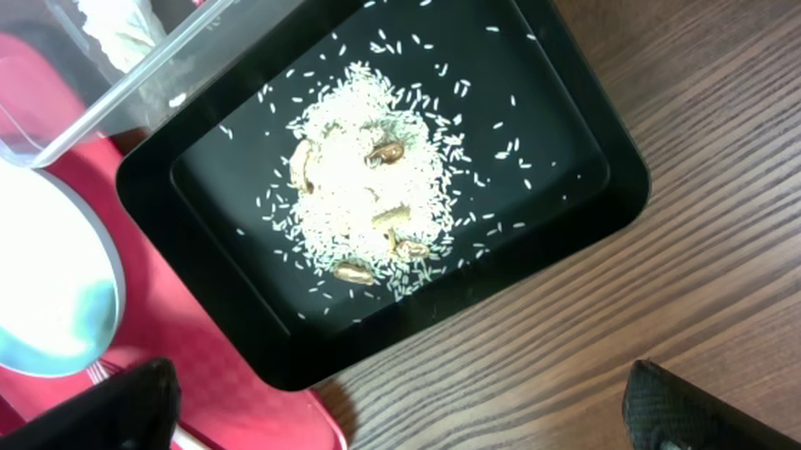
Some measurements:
How much approach distance remains between the fingertips and the white plastic fork? Use metres.

Roughly 0.194m.

Along the tool's pointing axis, how far past the tip is the red tray at (x=270, y=427)? Use metres.

Roughly 0.195m.

Should the hand be moved left or right to match up with the white plastic fork?

Left.

Up-down offset from the TCP line to the white plastic fork, per the wrist camera? Use metres.

0.261m down.

how to center the jaws on the red tray at (x=270, y=427)? left or right, up or down, how much
Use metres.

0.107m to the left, 0.244m down.

